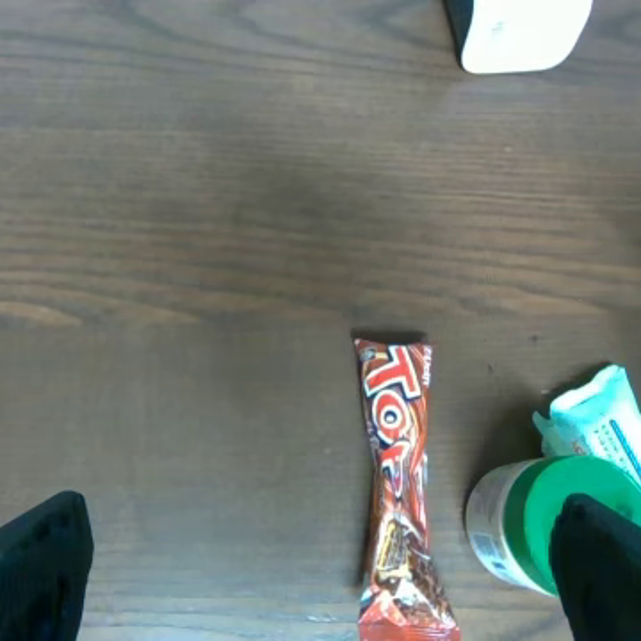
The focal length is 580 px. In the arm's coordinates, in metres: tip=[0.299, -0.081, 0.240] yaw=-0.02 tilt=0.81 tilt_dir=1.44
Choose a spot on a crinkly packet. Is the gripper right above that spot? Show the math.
Crinkly packet: at (406, 611)
Spot straight below the gripper: (265, 527)
Offset right in the image ≈ 0.072 m
Offset up in the image ≈ -0.040 m
Image right, in the arm's axes = (cos(yaw), sin(yaw)) = (cos(-0.02), sin(-0.02)) = (1.000, -0.020)
Image up, in the arm's axes = (-sin(yaw), cos(yaw)) = (0.020, 1.000)
Move = offset right × image right + offset up × image up = 0.072 × (1.000, -0.020) + (-0.040) × (0.020, 1.000) = (0.071, -0.041) m
Goal = tip + move = (0.299, -0.081) + (0.071, -0.041) = (0.370, -0.122) m
Distance to move = √(0.071² + (-0.041)²) = 0.082 m
Lined up (within 0.02 m)? 0.082 ≥ 0.02, so no
